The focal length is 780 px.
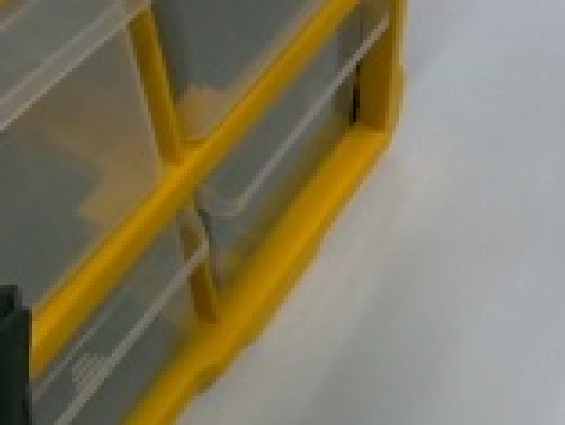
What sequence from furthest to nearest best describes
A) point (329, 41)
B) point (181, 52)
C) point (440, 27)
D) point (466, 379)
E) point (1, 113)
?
point (440, 27) > point (466, 379) > point (329, 41) > point (181, 52) > point (1, 113)

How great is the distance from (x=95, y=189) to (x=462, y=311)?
189 mm

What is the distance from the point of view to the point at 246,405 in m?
0.314

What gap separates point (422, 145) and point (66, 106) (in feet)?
0.794

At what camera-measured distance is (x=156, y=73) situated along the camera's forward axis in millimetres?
207

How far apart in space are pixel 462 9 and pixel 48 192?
322mm

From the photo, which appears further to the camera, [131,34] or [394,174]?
[394,174]

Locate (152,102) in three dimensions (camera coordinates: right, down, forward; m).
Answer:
(-0.034, -0.029, 0.214)

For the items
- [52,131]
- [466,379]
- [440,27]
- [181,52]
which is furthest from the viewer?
[440,27]

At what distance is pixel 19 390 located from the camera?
0.285ft

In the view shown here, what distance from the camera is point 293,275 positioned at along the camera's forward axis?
0.335 meters

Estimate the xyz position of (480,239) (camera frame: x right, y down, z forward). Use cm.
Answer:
(9.2, 1.3, 35.8)

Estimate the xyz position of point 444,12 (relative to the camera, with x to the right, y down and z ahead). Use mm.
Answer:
(91, -111, 447)

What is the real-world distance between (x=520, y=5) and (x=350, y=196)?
17.5 centimetres

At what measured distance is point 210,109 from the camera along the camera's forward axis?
23.5 cm

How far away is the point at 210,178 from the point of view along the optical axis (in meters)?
0.248

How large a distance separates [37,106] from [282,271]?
0.543 feet

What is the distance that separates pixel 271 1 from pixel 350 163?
4.94 inches

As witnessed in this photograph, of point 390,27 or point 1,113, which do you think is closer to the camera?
point 1,113

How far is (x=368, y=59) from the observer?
338 millimetres

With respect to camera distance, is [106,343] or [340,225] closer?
[106,343]

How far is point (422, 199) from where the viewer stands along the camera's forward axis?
37.3 cm

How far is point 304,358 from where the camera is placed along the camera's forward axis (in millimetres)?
326
